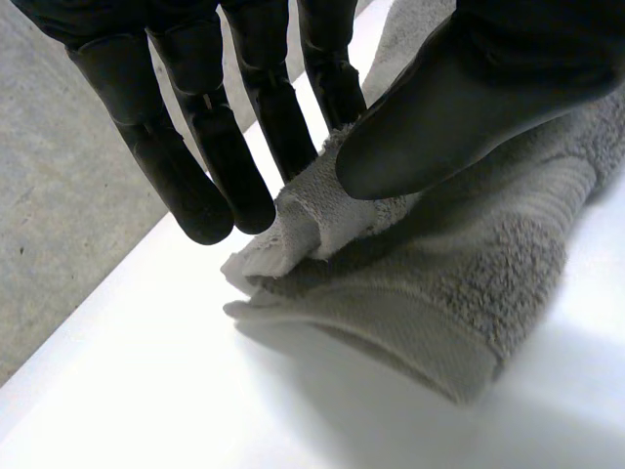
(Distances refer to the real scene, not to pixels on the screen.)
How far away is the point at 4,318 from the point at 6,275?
0.181 ft

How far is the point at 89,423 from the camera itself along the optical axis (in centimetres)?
30.4

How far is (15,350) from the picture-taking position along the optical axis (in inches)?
19.38

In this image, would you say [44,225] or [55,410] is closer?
[55,410]

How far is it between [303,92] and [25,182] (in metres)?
0.41

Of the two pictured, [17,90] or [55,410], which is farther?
[17,90]

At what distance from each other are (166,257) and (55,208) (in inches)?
7.27

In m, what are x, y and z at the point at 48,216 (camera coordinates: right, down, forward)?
(-0.348, -0.028, 0.499)

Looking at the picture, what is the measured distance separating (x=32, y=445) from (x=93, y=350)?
3.60 inches

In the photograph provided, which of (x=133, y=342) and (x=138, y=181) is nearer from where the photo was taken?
(x=133, y=342)

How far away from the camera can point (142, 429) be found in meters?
0.26

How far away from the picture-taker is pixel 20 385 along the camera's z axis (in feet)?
1.48

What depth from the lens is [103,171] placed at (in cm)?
53.3

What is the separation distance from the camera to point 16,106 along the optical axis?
469 millimetres

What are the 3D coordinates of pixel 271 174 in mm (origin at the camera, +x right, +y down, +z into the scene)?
(-49, -75, 454)

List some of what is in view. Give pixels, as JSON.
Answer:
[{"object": "towel", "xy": [458, 282]}]

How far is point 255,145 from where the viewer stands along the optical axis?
563 mm

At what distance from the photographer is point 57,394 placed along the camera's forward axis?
0.37m
